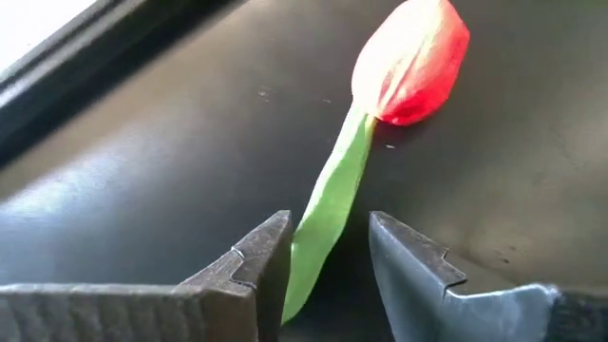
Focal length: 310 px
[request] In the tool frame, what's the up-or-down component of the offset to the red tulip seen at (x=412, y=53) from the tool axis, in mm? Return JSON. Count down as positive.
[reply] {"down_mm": -58}
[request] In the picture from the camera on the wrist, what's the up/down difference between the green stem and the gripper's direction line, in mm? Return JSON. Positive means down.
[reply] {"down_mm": 3}
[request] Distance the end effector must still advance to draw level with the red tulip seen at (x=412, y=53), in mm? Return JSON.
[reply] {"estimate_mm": 12}
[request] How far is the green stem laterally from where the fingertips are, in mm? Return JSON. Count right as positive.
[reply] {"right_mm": -5}
